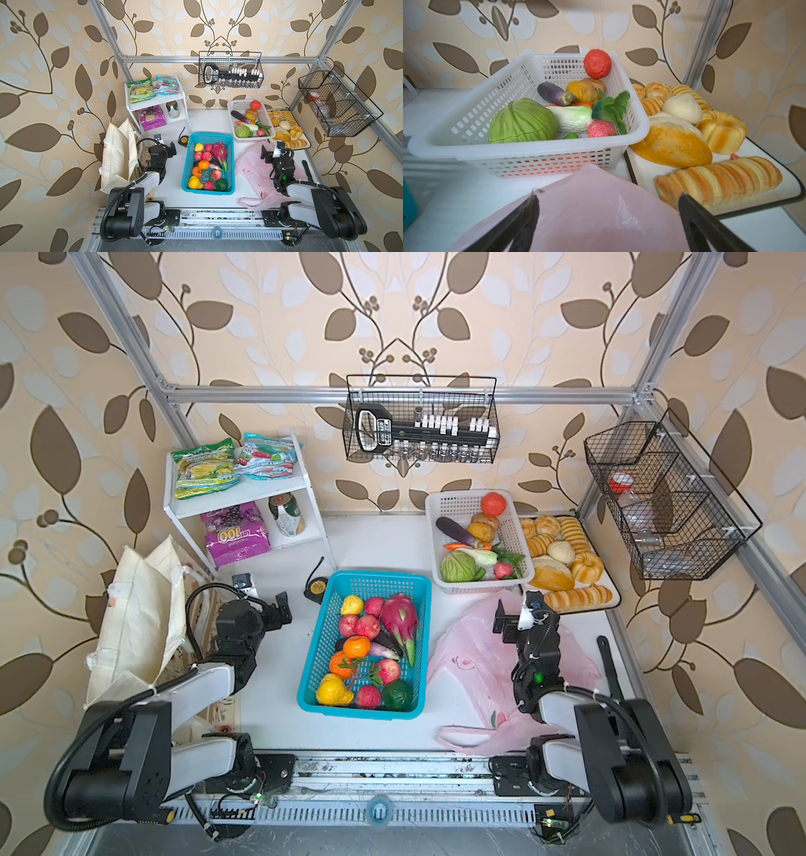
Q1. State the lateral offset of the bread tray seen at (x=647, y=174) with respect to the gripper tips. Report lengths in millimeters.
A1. Right 64 millimeters

